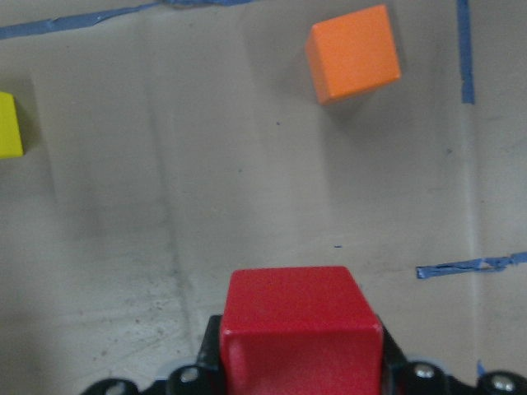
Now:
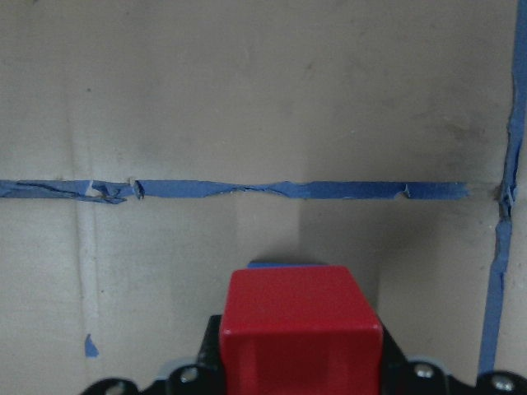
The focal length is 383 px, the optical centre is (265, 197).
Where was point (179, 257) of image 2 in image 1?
out of view
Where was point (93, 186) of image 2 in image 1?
[483, 262]
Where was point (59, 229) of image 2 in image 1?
[460, 292]
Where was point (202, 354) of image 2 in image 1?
on the gripper
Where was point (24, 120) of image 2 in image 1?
[439, 226]
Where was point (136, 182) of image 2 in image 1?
[511, 255]
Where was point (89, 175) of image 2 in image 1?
[481, 255]
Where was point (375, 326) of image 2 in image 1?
on the gripper
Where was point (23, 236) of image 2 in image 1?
[436, 301]
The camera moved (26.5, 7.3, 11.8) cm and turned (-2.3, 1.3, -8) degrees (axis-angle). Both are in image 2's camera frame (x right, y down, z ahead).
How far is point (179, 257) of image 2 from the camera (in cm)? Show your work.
In image 1: out of view, so can't triangulate
Estimated depth: about 22.1 cm
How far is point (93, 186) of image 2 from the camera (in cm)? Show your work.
In image 1: (483, 262)
Lens distortion: small
With the camera's turn undone = (483, 262) rotated by (2.3, -1.3, 8) degrees = (460, 274)
Parallax in x = 460 - 93 = 367 px
Pixels from centre = 460 - 265 = 195 px
Depth = (focal length * move right - pixels from centre * move ahead) / parallax = (383 * 26.5 - 195 * 11.8) / 367 = (10149.5 - 2301) / 367 = 7848.5 / 367 = 21.4 cm
